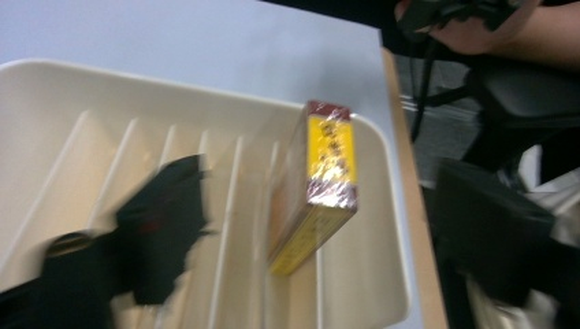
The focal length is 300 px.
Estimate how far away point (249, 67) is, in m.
0.350
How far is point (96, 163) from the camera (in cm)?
20.2
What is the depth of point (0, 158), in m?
0.170
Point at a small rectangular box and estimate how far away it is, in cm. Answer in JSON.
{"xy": [315, 193], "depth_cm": 12.5}
